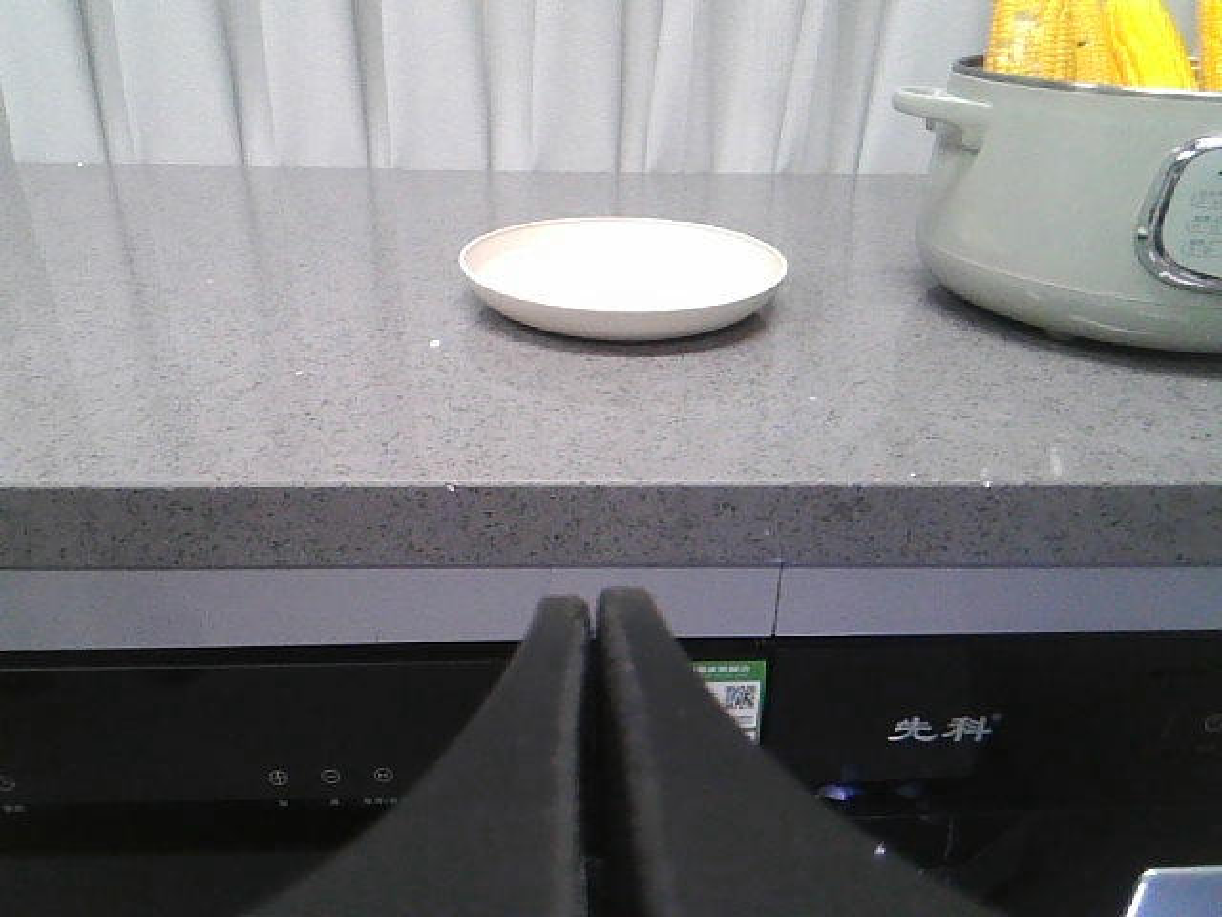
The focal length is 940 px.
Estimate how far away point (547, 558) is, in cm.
39.8
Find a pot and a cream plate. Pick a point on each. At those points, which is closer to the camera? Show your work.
Pot: at (1072, 214), depth ~ 47.6 cm
Cream plate: at (608, 277), depth ~ 60.6 cm
Comparison: 47.6 < 60.6
Closer to the camera: pot
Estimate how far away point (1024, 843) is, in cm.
49.1
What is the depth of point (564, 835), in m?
0.068
